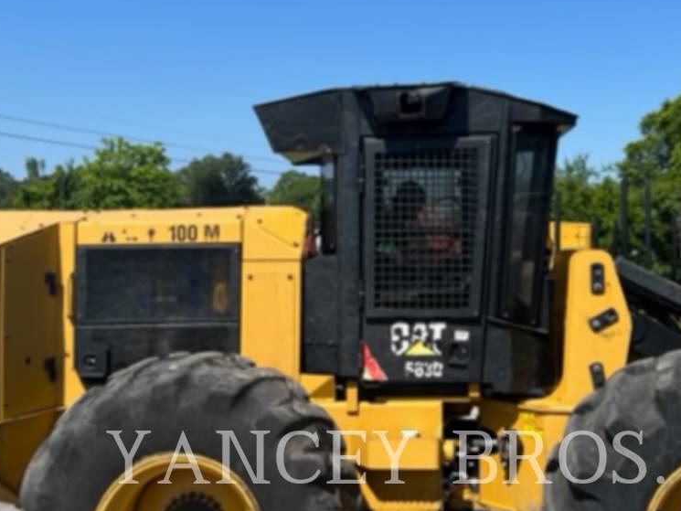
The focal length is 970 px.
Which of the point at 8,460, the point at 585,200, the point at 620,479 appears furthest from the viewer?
the point at 585,200

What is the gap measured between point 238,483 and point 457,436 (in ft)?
4.15

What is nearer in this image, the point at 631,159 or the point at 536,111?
the point at 536,111

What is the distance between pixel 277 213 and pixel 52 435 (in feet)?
4.96

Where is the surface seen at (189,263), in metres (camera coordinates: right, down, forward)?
(-0.77, 0.04, 5.14)

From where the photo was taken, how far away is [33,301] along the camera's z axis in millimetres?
5176

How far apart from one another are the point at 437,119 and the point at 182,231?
1483 mm

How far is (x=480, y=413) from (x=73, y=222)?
2.37 m

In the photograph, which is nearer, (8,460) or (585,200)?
(8,460)

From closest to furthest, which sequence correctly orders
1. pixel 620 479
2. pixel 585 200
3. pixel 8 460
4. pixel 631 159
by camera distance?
pixel 620 479 → pixel 8 460 → pixel 585 200 → pixel 631 159

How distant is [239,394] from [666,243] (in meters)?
12.1

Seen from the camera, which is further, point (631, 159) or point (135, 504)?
point (631, 159)

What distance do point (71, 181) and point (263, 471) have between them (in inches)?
1536

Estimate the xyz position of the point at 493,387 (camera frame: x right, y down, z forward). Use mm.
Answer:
(766, 659, 4841)

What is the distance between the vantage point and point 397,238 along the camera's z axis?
480 cm

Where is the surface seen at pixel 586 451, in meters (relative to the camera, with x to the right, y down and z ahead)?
(1.09, 0.87, 4.27)

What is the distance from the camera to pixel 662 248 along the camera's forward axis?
16.0 metres

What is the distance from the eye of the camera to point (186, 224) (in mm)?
5174

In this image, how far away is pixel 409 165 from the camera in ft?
15.6

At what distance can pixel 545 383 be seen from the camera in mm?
5035

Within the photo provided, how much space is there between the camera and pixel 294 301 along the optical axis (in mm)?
5003

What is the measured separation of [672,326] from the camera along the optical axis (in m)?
5.49

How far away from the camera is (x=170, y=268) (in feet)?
16.9
